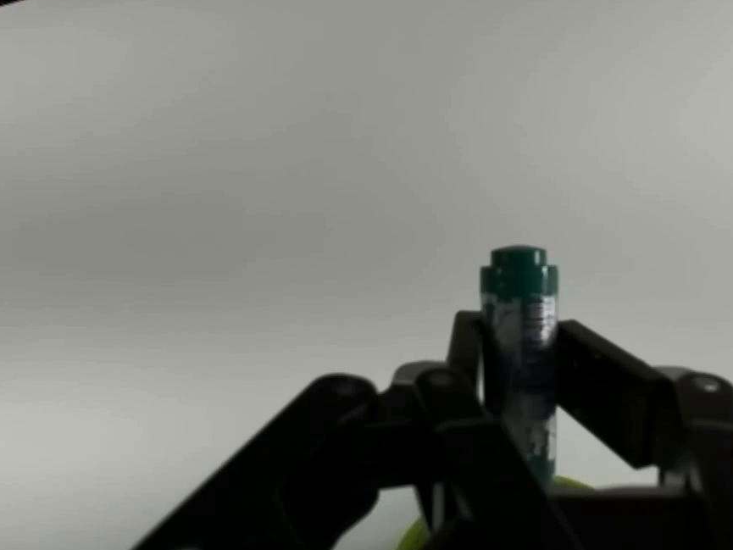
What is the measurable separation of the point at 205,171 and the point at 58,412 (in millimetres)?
140

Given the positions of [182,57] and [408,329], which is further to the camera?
[182,57]

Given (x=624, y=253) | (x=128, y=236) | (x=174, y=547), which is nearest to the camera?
(x=174, y=547)

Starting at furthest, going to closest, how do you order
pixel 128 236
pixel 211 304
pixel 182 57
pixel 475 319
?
pixel 182 57, pixel 128 236, pixel 211 304, pixel 475 319

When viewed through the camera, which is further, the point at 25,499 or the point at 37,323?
the point at 37,323

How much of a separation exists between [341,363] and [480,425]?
0.192m

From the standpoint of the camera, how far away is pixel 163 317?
31.5cm

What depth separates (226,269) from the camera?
0.319 metres

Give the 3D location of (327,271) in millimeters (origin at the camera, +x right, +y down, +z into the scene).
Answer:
(-19, -2, 309)

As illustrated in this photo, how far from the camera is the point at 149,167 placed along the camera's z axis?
349 mm

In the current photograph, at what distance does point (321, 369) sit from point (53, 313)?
142 mm

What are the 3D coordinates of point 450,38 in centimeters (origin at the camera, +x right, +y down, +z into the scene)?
(4.7, -13.3, 34.8)

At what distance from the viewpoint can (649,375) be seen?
12.4 centimetres

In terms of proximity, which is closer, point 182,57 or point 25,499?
point 25,499

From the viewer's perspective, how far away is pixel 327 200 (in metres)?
0.324

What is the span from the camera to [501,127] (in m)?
0.323

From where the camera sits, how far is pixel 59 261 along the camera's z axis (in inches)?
13.21

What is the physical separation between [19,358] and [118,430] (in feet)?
0.220

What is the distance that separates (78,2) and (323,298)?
0.851ft

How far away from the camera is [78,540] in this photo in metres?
0.282

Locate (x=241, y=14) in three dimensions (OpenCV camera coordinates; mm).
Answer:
(-73, -155, 378)

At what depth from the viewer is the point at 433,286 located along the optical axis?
298 mm

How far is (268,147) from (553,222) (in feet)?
0.514
